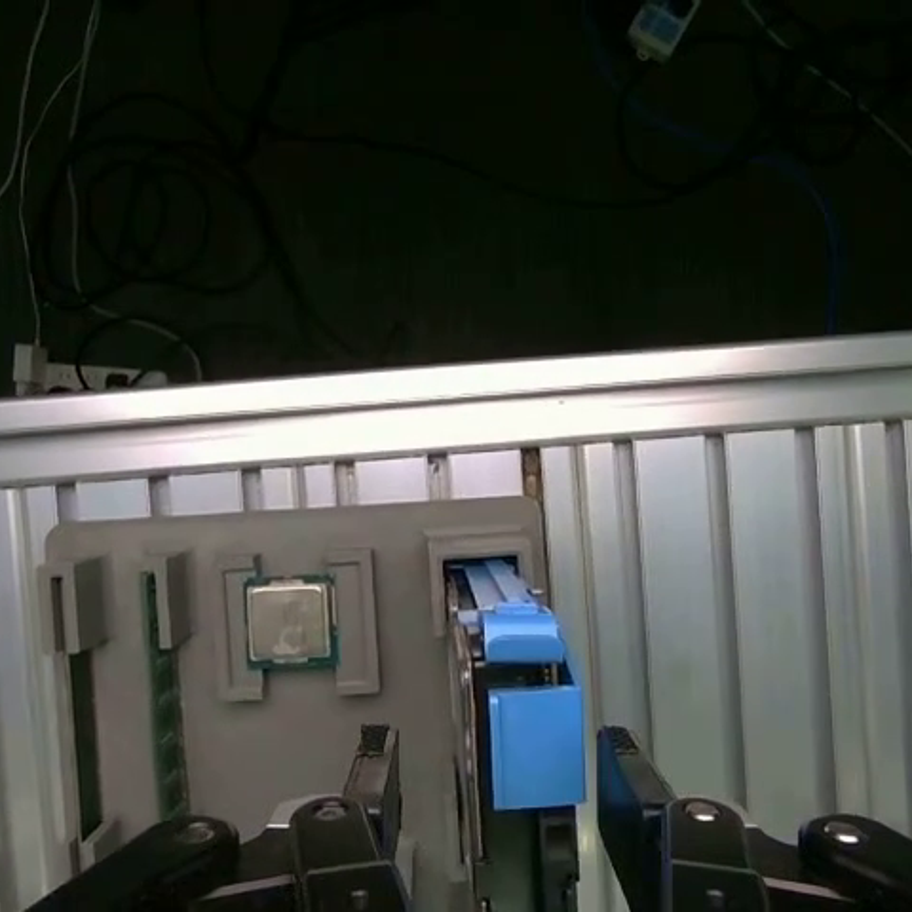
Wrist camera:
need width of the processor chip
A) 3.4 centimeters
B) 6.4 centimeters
A) 3.4 centimeters
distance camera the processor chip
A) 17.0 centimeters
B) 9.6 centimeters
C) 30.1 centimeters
C) 30.1 centimeters
